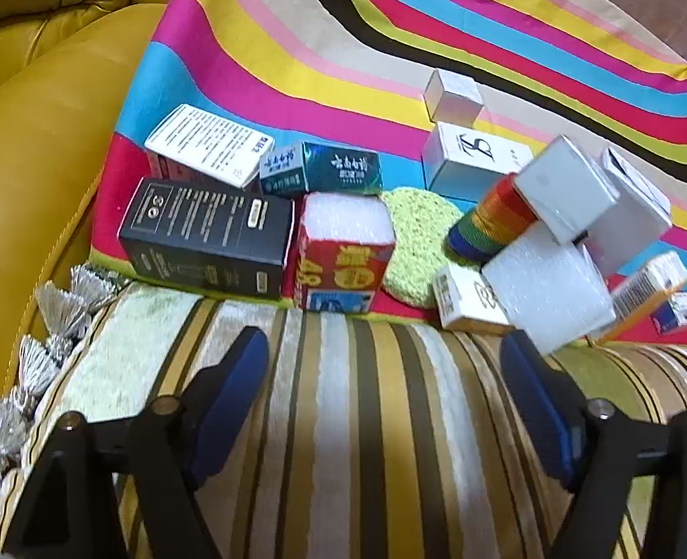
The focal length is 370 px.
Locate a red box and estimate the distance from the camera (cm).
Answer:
(343, 253), 15.7 cm

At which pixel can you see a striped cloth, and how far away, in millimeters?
(380,12), 370 millimeters

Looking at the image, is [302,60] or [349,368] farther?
[302,60]

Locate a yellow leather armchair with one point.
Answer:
[11, 96]

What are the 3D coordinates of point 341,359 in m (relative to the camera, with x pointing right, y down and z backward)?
(-0.001, 0.031, -0.145)

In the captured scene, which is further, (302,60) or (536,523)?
(302,60)

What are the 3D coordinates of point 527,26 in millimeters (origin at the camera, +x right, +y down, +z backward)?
(297, -412, -454)

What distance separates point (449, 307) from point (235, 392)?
4.63 inches

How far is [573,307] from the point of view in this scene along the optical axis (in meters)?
0.15

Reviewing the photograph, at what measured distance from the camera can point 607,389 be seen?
14.7 cm

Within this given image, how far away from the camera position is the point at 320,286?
0.17 meters

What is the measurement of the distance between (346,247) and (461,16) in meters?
0.50

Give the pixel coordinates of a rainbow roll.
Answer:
[492,217]

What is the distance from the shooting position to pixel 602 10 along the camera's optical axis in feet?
1.39

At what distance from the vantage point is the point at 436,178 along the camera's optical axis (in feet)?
0.79

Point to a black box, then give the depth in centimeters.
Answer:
(207, 235), 16.0 centimeters

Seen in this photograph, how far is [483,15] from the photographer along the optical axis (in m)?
0.45

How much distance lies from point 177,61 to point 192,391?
217 millimetres

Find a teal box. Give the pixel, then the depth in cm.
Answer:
[322,168], 17.5 cm

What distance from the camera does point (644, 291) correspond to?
170 mm

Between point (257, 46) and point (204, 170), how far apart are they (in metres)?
0.16

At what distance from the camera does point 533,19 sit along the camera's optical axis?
0.45 meters

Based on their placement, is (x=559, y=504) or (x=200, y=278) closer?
(x=559, y=504)
